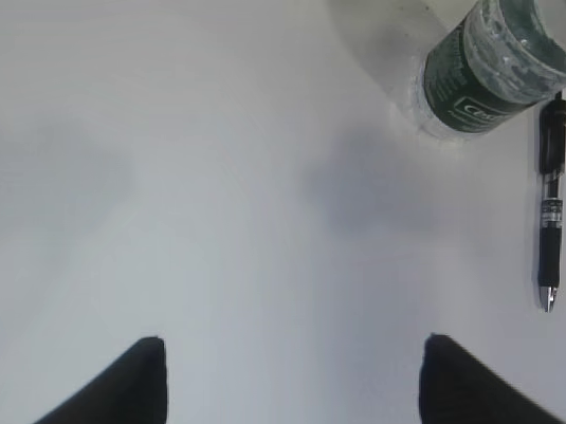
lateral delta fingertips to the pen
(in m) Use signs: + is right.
0.172
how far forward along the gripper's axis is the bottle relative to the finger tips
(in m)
0.147
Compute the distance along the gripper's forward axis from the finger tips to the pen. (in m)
0.249
